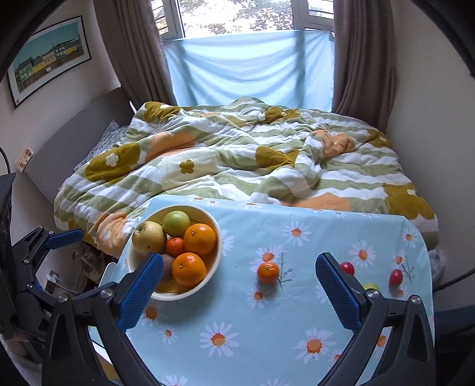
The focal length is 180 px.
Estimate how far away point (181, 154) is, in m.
0.786
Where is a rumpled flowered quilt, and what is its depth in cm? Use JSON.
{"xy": [237, 160], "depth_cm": 74.9}
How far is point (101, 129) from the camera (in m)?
1.022
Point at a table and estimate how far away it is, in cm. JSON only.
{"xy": [267, 341], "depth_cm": 22.1}
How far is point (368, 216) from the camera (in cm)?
33.7
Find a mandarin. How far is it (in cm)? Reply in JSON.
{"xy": [268, 272], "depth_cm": 27.0}
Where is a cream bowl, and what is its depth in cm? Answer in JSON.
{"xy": [218, 235], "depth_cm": 31.7}
